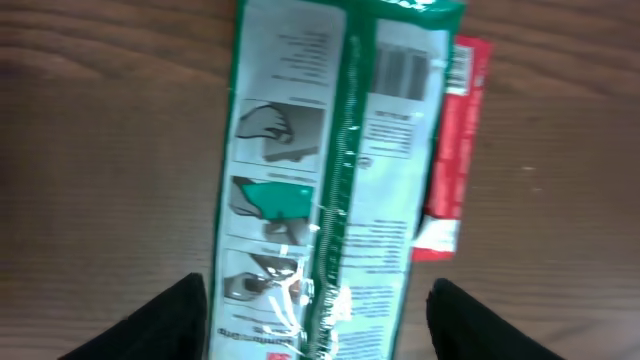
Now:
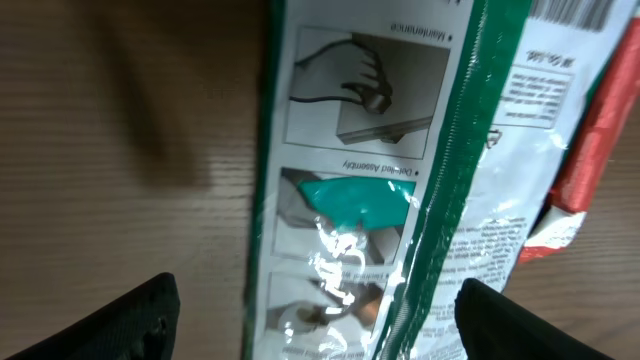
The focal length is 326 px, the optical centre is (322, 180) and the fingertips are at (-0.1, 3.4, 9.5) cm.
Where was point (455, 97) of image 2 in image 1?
[332, 136]
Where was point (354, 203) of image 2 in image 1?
[275, 200]
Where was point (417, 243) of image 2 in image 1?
[319, 230]
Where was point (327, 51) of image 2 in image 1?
[256, 111]
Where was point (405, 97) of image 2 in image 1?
[302, 135]
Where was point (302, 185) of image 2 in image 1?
[243, 186]
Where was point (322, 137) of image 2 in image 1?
[255, 158]
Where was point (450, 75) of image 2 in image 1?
[326, 123]
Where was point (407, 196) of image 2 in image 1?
[308, 196]
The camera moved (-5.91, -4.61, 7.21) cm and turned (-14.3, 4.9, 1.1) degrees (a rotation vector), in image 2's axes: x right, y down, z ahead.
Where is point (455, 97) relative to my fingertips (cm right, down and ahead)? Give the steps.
Match in image 1: (332, 136)
Lens distortion: small
With the camera's turn undone = (332, 136) rotated by (14.3, -4.9, -1.1) degrees = (302, 48)
Shift in x = 302 - 455 = -153 px
Pixels from centre = 302 - 322 = -20 px
Depth = (focal length * move right - pixels from centre * move ahead) / shift = (326 * (-5.91) - (-20) * 7.21) / (-153) = (-1926.66 - (-144.2)) / (-153) = -1782.46 / (-153) = 11.7 cm
Right of the camera = (x - centre x) * depth / focal length = (455 - 322) * 11.7 / 326 = 4.8 cm
Down from the camera = (y - centre y) * depth / focal length = (97 - 180) * 11.7 / 326 = -3.0 cm
From the fingertips = (right, down, depth) - fingertips = (4.8, -3.0, 11.7) - (-0.1, 3.4, 9.5) = (4.9, -6.4, 2.2) cm
Is that point where the fingertips would close? no
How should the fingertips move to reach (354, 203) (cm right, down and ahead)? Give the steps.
Match in image 1: (275, 200)
Lens distortion: small
With the camera's turn undone = (275, 200) rotated by (14.3, -4.9, -1.1) degrees = (245, 119)
Shift in x = 245 - 354 = -109 px
Pixels from centre = 245 - 322 = -77 px
Depth = (focal length * move right - pixels from centre * move ahead) / shift = (326 * (-5.91) - (-77) * 7.21) / (-109) = (-1926.66 - (-555.17)) / (-109) = -1371.49 / (-109) = 12.6 cm
Right of the camera = (x - centre x) * depth / focal length = (354 - 322) * 12.6 / 326 = 1.2 cm
Down from the camera = (y - centre y) * depth / focal length = (203 - 180) * 12.6 / 326 = 0.9 cm
From the fingertips = (right, down, depth) - fingertips = (1.2, 0.9, 12.6) - (-0.1, 3.4, 9.5) = (1.3, -2.5, 3.1) cm
Is that point where the fingertips would close? no
